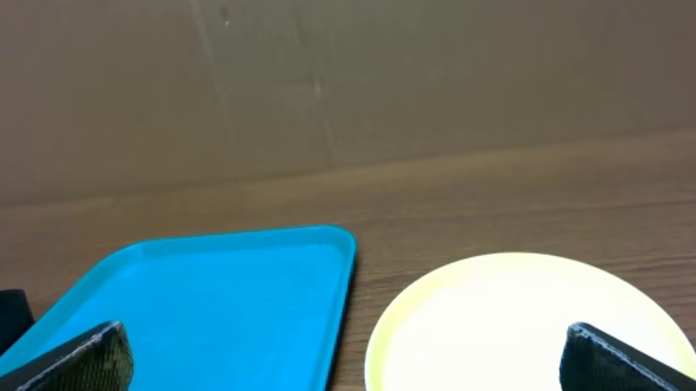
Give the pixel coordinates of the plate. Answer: (515, 336)
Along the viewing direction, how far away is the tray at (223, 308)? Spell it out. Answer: Forty-one centimetres
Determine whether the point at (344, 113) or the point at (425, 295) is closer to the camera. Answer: The point at (425, 295)
